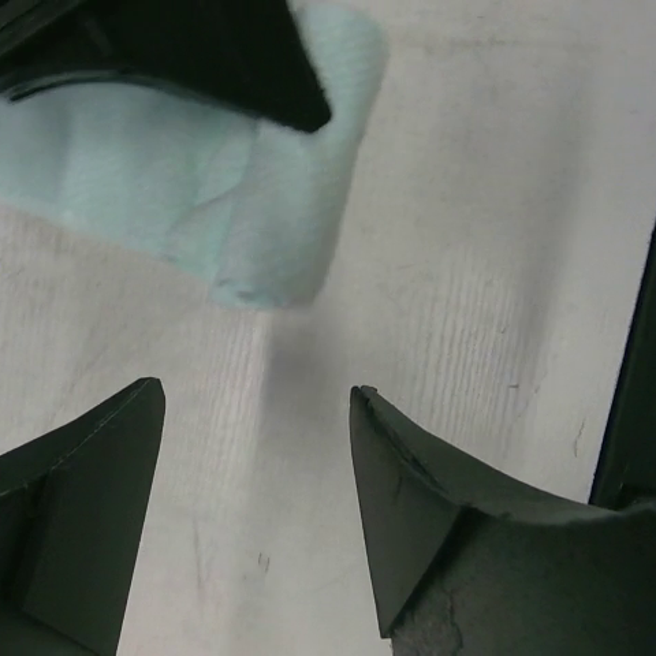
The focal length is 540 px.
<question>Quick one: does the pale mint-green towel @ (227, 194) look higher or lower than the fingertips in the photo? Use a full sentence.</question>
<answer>In the photo, the pale mint-green towel @ (227, 194) appears higher than the fingertips.</answer>
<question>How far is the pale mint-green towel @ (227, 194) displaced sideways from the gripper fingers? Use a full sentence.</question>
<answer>The TCP must translate sideways to align with the pale mint-green towel @ (227, 194), by 1.7 cm left.</answer>
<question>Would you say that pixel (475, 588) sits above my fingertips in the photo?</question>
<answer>Nope.</answer>
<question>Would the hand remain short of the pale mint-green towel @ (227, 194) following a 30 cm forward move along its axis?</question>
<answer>Nope.</answer>
